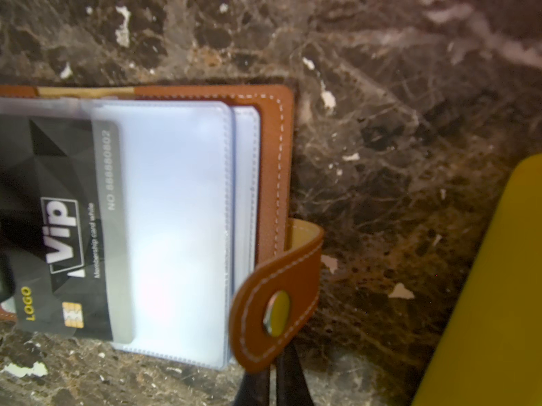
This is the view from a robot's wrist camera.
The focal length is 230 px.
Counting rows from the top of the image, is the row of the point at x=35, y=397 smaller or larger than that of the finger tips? The row number is larger for the point at x=35, y=397.
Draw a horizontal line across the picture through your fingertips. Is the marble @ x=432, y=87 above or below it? The marble @ x=432, y=87 appears above the fingertips in the picture.
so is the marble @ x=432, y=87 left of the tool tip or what no
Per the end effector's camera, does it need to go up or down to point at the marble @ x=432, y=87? The gripper should go up.
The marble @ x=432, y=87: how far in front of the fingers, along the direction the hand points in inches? 0.7 inches forward.
